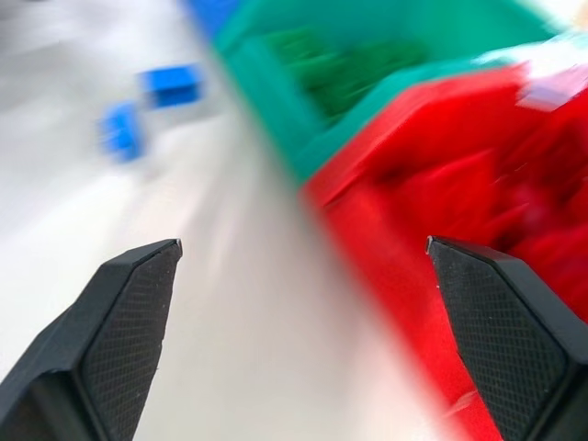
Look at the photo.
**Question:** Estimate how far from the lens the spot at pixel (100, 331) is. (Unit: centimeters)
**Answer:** 6.0 centimetres

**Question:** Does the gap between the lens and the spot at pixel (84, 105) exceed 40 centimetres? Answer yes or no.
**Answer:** no

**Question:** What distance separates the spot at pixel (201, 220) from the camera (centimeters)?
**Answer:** 18.7 centimetres

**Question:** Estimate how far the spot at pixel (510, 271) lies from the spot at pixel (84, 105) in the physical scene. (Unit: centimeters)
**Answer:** 23.4 centimetres

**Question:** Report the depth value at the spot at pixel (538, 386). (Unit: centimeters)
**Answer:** 6.0 centimetres

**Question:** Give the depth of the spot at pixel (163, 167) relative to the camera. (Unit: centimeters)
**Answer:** 20.1 centimetres

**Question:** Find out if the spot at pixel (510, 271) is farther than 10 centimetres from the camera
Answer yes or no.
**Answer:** no

